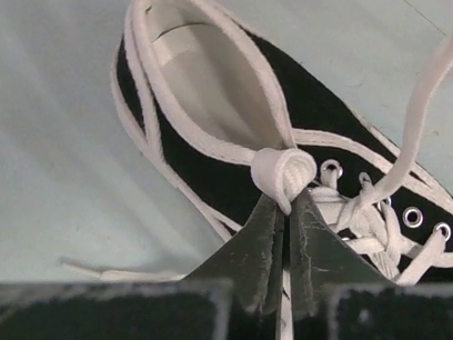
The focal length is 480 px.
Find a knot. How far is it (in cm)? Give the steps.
Pixel: (281, 168)
Edge pixels: (254, 153), (303, 188)
Apparent span = √((303 - 254)² + (188 - 153)²) = 60 px
True span ≈ 1.6 cm
Distance from the camera = focal length × true span / apparent span = 480 × 1.6 / 60 = 12.8 cm
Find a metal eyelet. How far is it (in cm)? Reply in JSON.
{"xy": [412, 216], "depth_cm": 19.9}
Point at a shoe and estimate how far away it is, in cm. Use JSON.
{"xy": [235, 121], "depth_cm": 21.9}
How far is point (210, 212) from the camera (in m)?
0.200
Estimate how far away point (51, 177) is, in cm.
24.0
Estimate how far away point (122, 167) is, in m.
0.245
